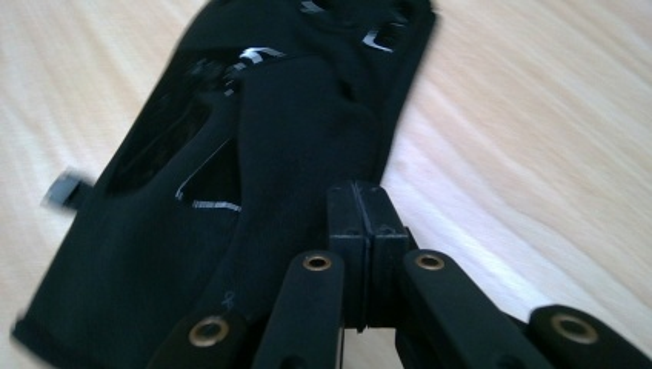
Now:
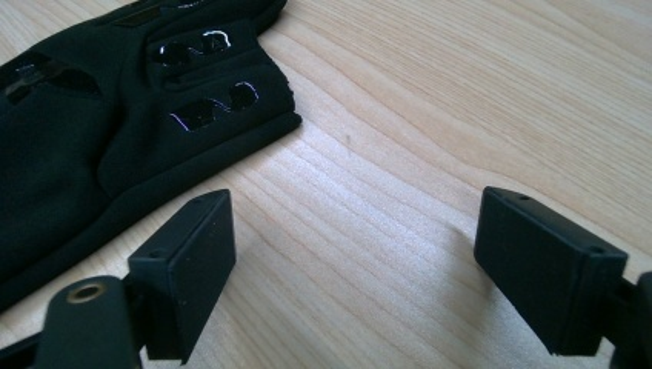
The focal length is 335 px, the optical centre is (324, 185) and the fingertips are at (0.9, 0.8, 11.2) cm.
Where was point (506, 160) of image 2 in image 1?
[551, 210]
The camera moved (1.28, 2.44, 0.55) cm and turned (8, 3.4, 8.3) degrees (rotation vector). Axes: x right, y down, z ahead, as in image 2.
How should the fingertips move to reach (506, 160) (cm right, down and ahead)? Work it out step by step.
Same point in image 1: (551, 210)
Lens distortion: small
Without the rotation = (551, 210) rotated by (-8, -3.4, -8.3) degrees = (530, 225)
Shift in y = 225 - 160 = 65 px
Pixels from centre = 225 - 185 = 40 px
Depth = (focal length · move down - pixels from centre · move ahead) / shift = (335 · 2.44 - 40 · 0.55) / 65 = (817.4 - 22) / 65 = 795.4 / 65 = 12.2 cm
Right of the camera = (x - centre x) · depth / focal length = (506 - 324) · 12.2 / 335 = 6.6 cm
Down from the camera = (y - centre y) · depth / focal length = (160 - 185) · 12.2 / 335 = -0.9 cm
Offset = (right, down, depth) - fingertips = (6.6, -0.9, 12.2) - (0.9, 0.8, 11.2) = (5.7, -1.7, 1.0) cm
Is that point where the fingertips would close? no
